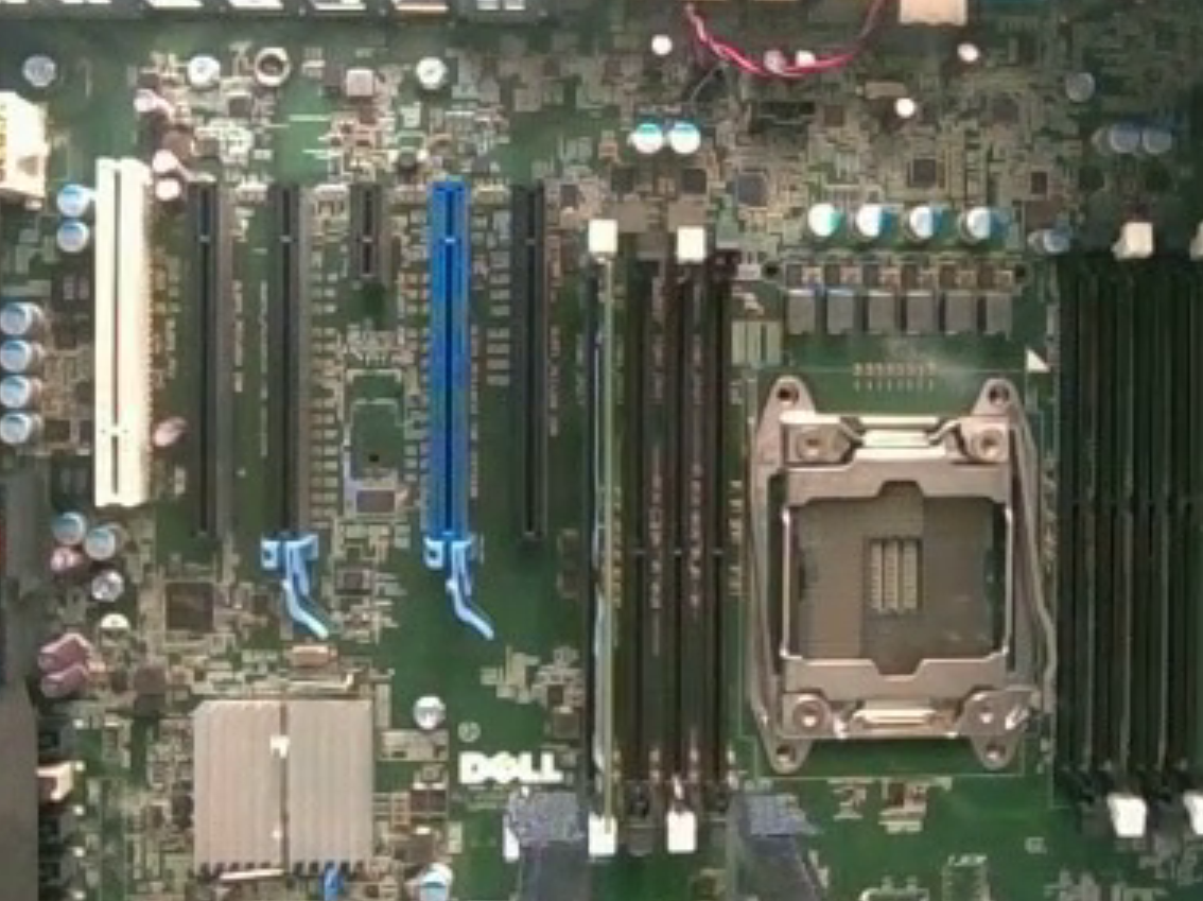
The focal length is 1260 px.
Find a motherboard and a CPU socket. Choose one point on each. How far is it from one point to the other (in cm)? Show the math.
Motherboard: pixel (574, 409), depth ≈ 32.8 cm
CPU socket: pixel (899, 574), depth ≈ 32.9 cm
Difference across the image ≈ 9.6 cm
Depth difference = 32.9 − 32.8 = 0.1 cm
Total distance = √(difference across the image² + depth difference²) = √(9.6² + 0.1²) = 9.6 cm
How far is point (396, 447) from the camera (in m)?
0.33
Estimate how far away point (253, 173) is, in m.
0.32
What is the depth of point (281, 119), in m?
0.33
